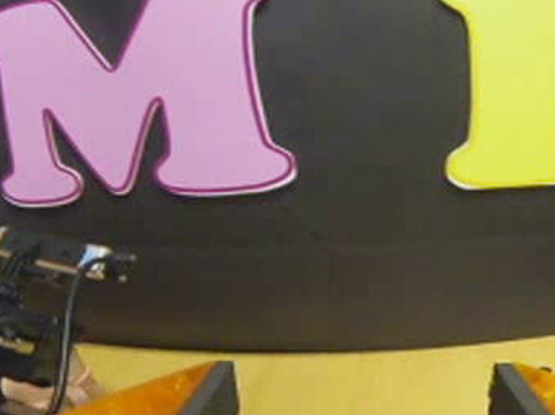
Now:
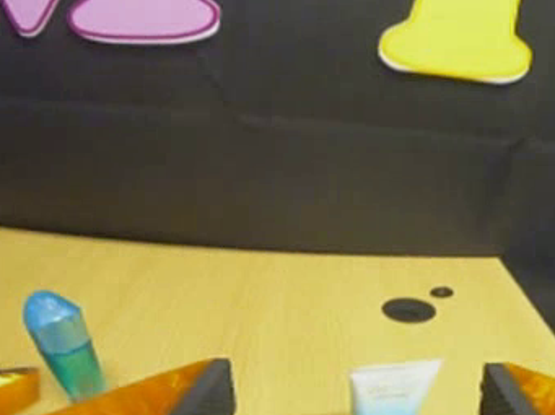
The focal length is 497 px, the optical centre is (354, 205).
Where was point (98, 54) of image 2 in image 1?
[190, 205]
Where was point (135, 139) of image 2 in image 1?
[241, 274]
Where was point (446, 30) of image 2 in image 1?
[506, 143]
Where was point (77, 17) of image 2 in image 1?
[162, 174]
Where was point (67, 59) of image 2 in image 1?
[161, 210]
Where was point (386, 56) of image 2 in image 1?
[455, 179]
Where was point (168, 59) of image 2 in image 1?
[256, 204]
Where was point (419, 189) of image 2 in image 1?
[507, 285]
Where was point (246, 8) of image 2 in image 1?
[315, 149]
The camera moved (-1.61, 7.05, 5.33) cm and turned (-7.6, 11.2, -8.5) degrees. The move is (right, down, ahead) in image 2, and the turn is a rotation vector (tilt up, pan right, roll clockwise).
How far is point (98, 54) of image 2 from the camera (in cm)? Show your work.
Same point in image 1: (190, 205)
Lens distortion: too large to triangulate
Depth by eye ≈ 43.0 cm
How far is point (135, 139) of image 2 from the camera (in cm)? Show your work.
Same point in image 1: (241, 274)
Lens distortion: too large to triangulate
Depth by eye ≈ 49.0 cm
